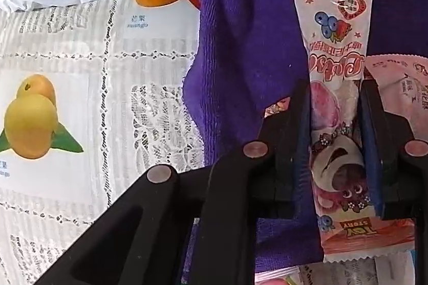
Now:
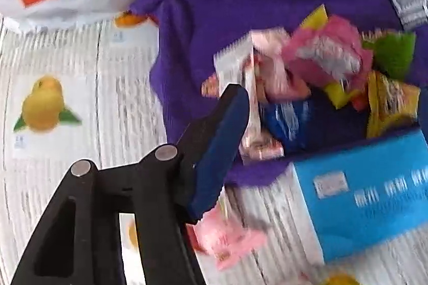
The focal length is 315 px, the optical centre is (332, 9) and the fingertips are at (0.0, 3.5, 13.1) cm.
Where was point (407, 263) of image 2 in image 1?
out of view
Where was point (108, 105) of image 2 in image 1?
[120, 126]
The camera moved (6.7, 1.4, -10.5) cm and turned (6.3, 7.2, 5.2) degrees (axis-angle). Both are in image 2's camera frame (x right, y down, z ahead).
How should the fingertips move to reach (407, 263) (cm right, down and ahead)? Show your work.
Same point in image 1: out of view, so can't triangulate
Estimated depth ≈ 22.7 cm
Right of the camera ≈ 7.3 cm
Down from the camera ≈ 25.0 cm
From the fingertips = (right, down, depth) − fingertips = (7.3, 25.0, 22.7) − (0.0, 3.5, 13.1) = (7.3, 21.5, 9.6) cm
Between the fingers? no
